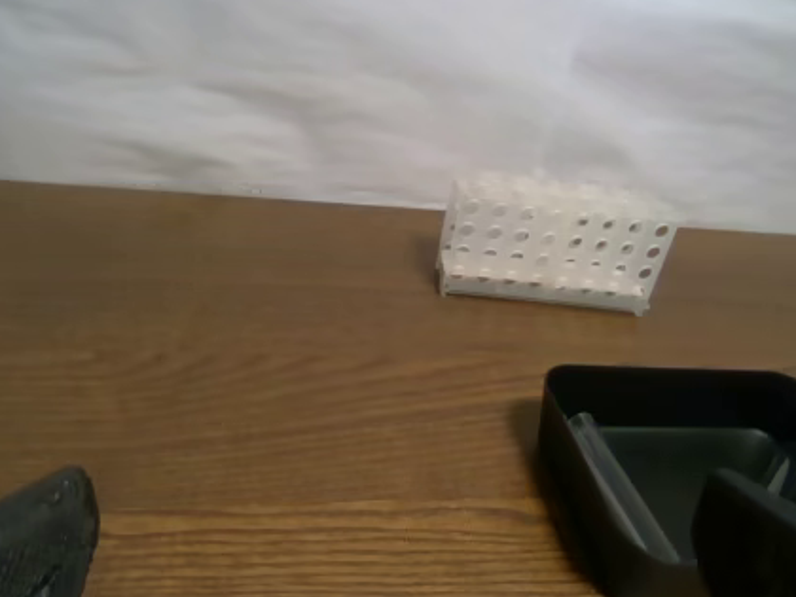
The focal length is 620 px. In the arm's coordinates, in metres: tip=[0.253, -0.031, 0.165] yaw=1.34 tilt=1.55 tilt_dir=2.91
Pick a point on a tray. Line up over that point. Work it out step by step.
Tray: at (560, 434)
Where the gripper would land: below the picture
Gap right in the picture ≈ 0.101 m
Gap up in the picture ≈ 0.191 m
Picture right, in the arm's axes = (cos(yaw), sin(yaw)) = (cos(1.34), sin(1.34)) = (0.229, 0.973)
Picture up, in the arm's axes = (-sin(yaw), cos(yaw)) = (-0.973, 0.229)
Move = gap right × picture right + gap up × picture up = 0.101 × (0.229, 0.973) + 0.191 × (-0.973, 0.229) = (-0.163, 0.142) m
Target = tip + move = (0.253, -0.031) + (-0.163, 0.142) = (0.090, 0.111) m
Length of the move = √((-0.163)² + 0.142²) = 0.216 m
Already lined up (within 0.02 m)? 0.216 ≥ 0.02, so no
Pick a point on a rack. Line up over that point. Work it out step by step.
Rack: at (556, 243)
Where the gripper would land: below the picture
Gap right in the picture ≈ 0.124 m
Gap up in the picture ≈ 0.385 m
Picture right, in the arm's axes = (cos(yaw), sin(yaw)) = (cos(1.34), sin(1.34)) = (0.229, 0.973)
Picture up, in the arm's axes = (-sin(yaw), cos(yaw)) = (-0.973, 0.229)
Move = gap right × picture right + gap up × picture up = 0.124 × (0.229, 0.973) + 0.385 × (-0.973, 0.229) = (-0.346, 0.209) m
Target = tip + move = (0.253, -0.031) + (-0.346, 0.209) = (-0.093, 0.178) m
Length of the move = √((-0.346)² + 0.209²) = 0.404 m
Already lined up (within 0.02 m)? 0.404 ≥ 0.02, so no
